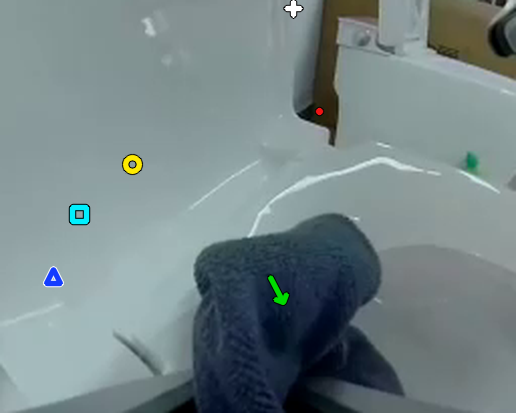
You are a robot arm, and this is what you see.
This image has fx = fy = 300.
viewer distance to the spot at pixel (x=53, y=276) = 5 in
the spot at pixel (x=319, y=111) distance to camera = 53 in
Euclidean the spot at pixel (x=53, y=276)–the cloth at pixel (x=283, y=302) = 5 in
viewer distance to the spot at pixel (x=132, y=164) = 7 in
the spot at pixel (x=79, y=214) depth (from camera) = 6 in
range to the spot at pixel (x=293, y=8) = 37 in
